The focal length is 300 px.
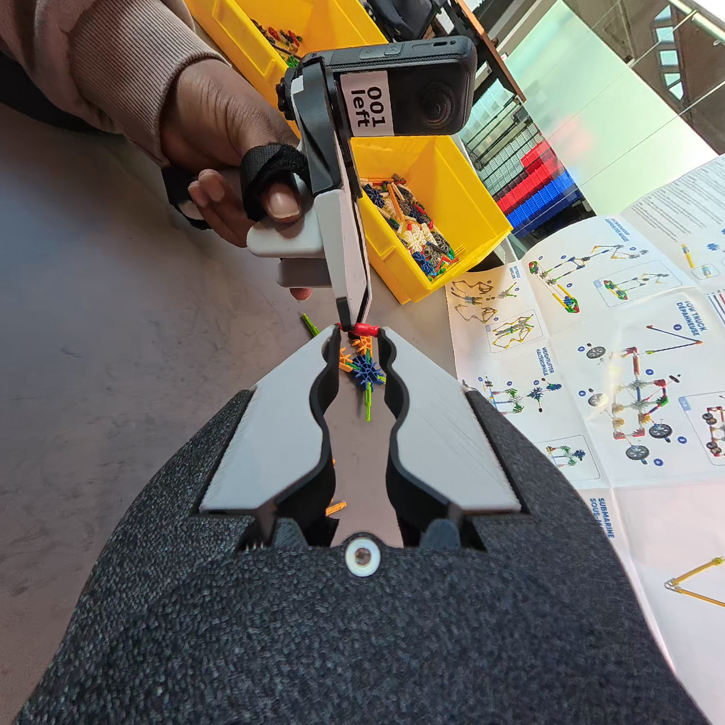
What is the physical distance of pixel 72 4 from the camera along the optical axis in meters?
0.15

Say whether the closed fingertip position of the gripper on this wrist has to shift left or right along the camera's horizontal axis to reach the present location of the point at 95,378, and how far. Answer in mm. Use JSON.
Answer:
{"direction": "left", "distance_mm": 139}

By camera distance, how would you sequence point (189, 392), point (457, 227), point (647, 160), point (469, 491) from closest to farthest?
1. point (469, 491)
2. point (189, 392)
3. point (457, 227)
4. point (647, 160)

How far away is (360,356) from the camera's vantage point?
0.28 metres

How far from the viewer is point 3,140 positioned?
0.18 meters

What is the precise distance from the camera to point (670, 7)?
330.4 centimetres

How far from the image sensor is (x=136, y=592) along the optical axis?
0.167 feet

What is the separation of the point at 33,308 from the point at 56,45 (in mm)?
141

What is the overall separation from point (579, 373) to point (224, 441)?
397 millimetres

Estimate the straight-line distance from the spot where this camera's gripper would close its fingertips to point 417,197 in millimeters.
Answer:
508

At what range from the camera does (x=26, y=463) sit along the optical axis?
0.13m

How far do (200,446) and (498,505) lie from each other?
0.07 metres

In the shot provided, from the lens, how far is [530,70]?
172.35 inches

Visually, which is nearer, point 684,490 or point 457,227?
point 684,490

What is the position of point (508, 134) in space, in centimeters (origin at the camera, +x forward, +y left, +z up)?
(470.3, -225.6, 351.7)

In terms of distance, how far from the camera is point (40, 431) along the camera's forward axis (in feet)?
0.45

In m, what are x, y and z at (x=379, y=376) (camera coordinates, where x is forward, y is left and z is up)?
(0.291, -0.016, -0.013)

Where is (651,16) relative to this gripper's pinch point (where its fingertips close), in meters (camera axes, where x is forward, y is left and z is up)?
(3.275, -3.253, 3.889)

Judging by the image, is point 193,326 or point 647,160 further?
point 647,160

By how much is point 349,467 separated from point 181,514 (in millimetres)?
180

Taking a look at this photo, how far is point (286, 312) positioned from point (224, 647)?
0.24m

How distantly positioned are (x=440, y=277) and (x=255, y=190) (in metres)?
0.24

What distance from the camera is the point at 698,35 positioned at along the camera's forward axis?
3.10 meters

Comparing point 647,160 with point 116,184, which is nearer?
point 116,184

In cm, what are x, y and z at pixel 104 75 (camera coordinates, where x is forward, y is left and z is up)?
(17.2, 14.6, 16.2)

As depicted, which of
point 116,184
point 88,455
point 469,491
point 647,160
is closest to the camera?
point 469,491

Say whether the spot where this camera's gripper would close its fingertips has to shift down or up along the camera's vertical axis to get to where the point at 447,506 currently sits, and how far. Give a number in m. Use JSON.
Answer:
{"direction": "down", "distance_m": 0.045}
